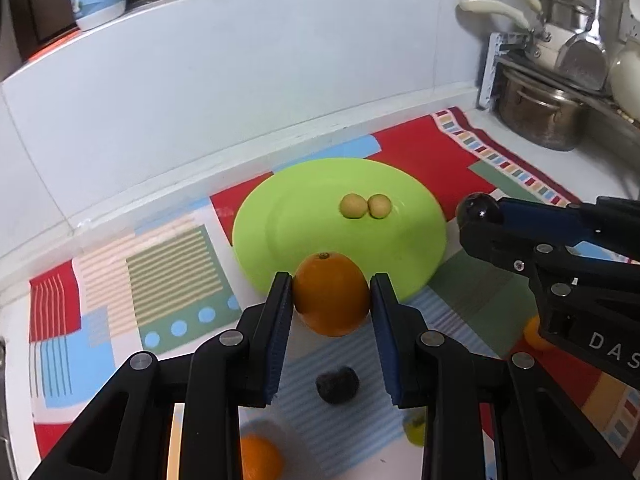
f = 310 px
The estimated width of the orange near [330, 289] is 2.9 cm.
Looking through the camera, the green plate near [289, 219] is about 33.1 cm away.
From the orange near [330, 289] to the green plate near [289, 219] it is 22.7 cm.
